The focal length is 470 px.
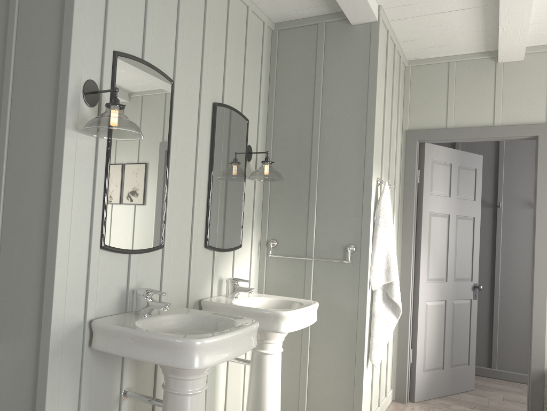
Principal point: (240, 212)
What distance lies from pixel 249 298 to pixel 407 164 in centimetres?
188

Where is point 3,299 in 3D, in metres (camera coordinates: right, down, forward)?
(-0.96, 0.35, 1.91)

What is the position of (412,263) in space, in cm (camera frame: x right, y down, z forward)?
(139, 41, 382)

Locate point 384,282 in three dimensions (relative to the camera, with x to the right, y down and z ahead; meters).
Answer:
(0.92, 0.44, 3.02)

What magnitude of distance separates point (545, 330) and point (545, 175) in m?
1.10

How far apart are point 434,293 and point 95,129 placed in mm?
3139

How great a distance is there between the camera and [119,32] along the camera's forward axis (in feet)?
6.66

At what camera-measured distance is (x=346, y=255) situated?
9.97ft

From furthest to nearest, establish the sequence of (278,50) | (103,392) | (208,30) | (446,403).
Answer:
(446,403) → (278,50) → (208,30) → (103,392)

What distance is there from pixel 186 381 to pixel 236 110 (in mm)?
1670

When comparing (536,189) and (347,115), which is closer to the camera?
(347,115)

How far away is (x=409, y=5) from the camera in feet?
9.84

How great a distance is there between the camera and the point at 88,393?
1.92 m

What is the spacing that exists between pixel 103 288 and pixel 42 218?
0.39 metres

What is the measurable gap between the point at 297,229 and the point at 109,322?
1.63m

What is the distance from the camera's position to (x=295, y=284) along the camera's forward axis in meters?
3.19

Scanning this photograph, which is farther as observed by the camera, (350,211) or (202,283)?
(350,211)

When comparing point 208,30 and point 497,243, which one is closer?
point 208,30

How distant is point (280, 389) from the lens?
105 inches

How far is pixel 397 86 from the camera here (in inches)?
145

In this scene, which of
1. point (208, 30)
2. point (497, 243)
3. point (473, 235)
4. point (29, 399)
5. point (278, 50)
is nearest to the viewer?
point (29, 399)

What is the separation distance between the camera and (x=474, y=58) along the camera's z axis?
3.68 m

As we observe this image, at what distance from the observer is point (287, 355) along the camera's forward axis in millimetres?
3188
